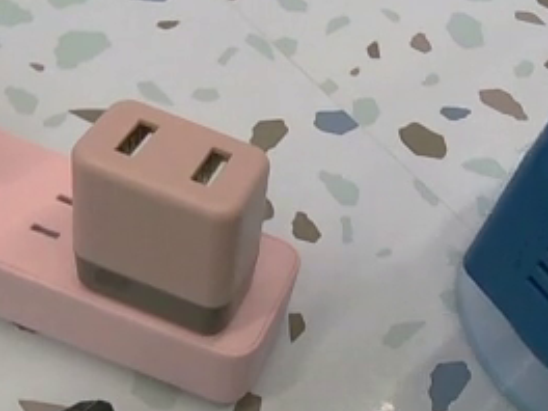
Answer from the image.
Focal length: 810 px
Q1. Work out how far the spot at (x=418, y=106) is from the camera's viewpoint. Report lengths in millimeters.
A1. 306 mm, roughly.

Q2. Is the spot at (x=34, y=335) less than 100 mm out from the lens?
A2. Nope

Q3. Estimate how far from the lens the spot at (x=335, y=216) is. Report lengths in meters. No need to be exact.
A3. 0.27 m from the camera.

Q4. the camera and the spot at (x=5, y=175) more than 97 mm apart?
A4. Yep

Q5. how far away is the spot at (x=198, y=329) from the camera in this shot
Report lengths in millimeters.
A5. 204 mm.

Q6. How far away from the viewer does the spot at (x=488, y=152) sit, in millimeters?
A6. 294 mm or so.

